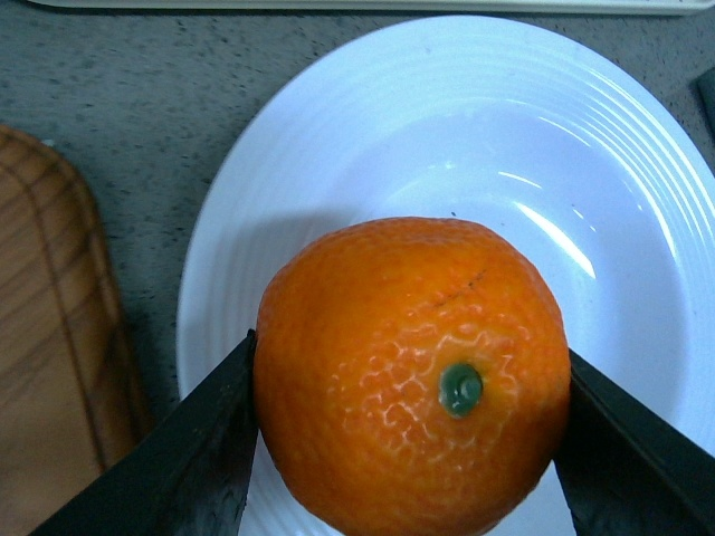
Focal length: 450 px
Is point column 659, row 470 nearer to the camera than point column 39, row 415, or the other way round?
point column 659, row 470
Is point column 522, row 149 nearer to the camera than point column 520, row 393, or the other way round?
point column 520, row 393
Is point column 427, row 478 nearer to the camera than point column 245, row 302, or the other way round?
point column 427, row 478
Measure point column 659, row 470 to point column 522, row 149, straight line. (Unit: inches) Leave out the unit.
5.4
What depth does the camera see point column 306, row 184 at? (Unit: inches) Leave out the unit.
5.4
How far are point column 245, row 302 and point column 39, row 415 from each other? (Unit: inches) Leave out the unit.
2.6
